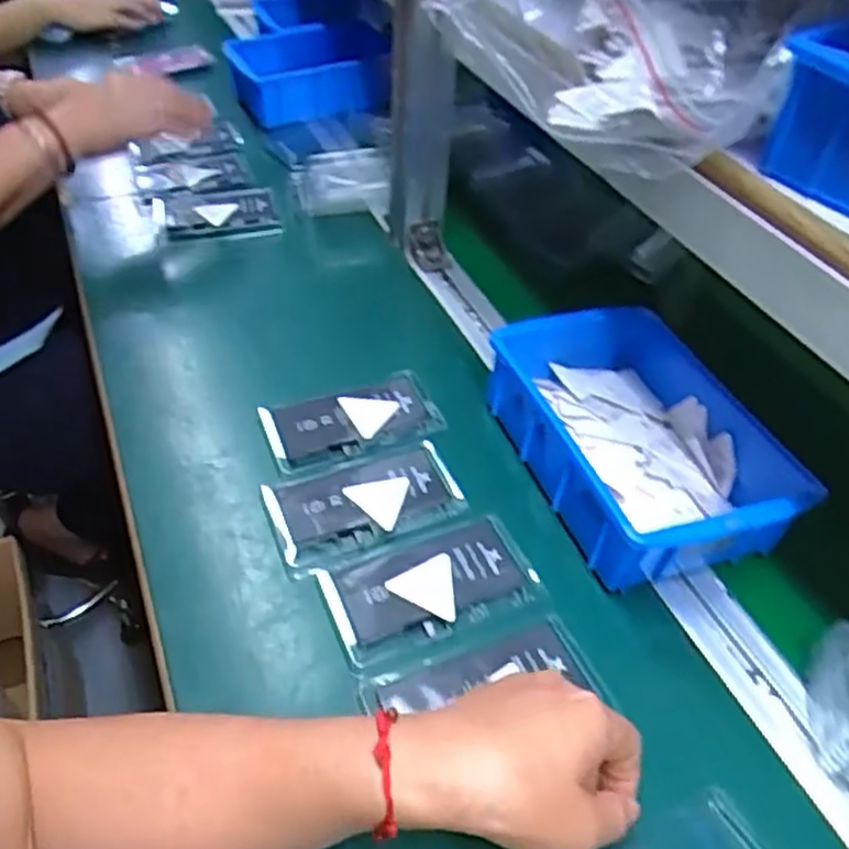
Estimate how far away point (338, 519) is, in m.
0.52
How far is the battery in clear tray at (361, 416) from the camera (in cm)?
58.2
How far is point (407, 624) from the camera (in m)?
0.47
